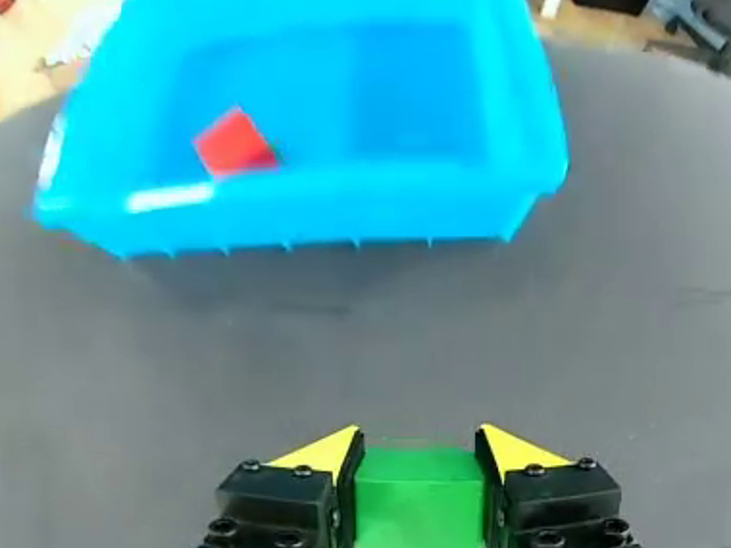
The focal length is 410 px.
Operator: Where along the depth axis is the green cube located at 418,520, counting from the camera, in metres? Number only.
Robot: 0.081
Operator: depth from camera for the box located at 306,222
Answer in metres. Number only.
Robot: 0.164
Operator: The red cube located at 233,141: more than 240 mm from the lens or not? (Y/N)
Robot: N.
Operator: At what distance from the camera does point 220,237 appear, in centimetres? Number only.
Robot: 17.8
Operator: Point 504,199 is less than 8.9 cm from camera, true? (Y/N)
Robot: N.
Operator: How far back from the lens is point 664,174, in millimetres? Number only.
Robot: 185
